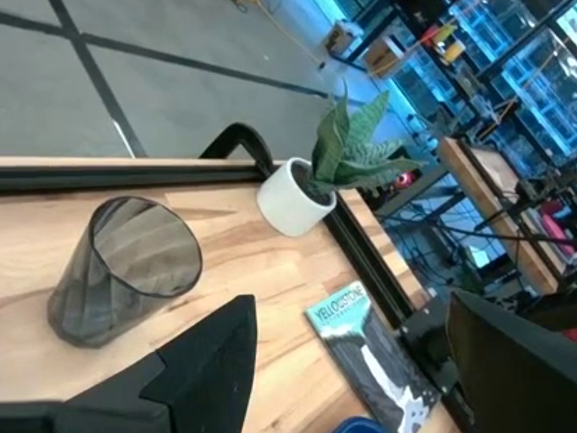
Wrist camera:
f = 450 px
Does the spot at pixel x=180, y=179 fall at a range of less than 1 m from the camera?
Yes.
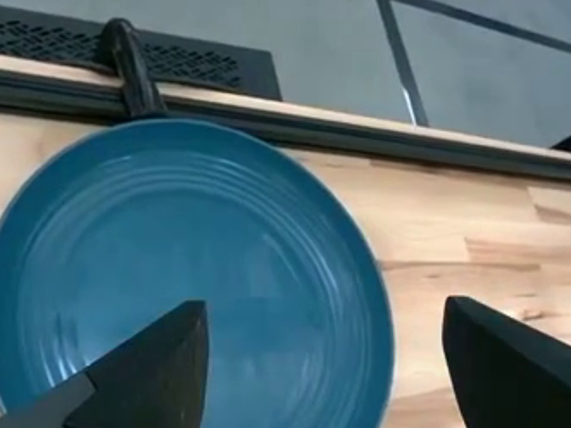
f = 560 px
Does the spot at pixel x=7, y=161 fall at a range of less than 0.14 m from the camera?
No.
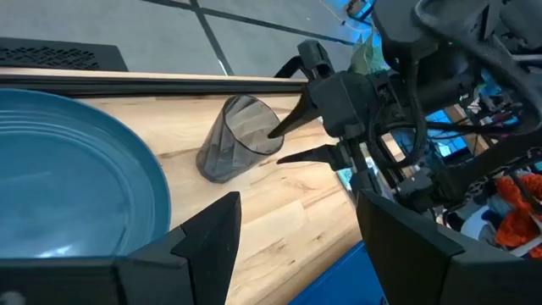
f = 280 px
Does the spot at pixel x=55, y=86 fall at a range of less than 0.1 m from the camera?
No.
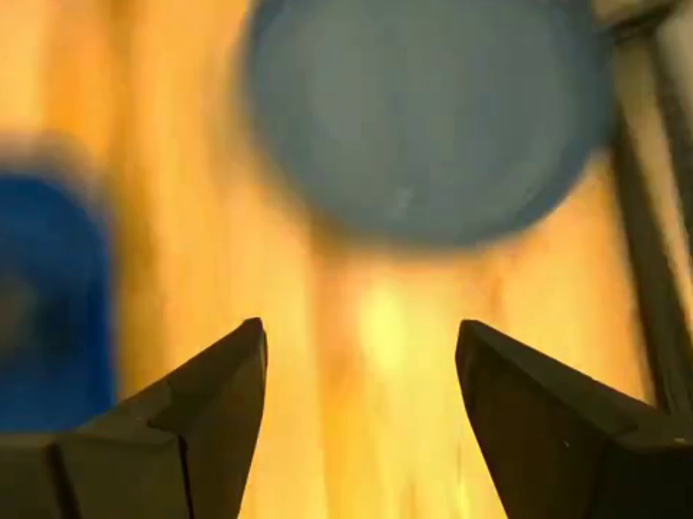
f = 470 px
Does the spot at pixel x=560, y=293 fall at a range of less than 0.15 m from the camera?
No.
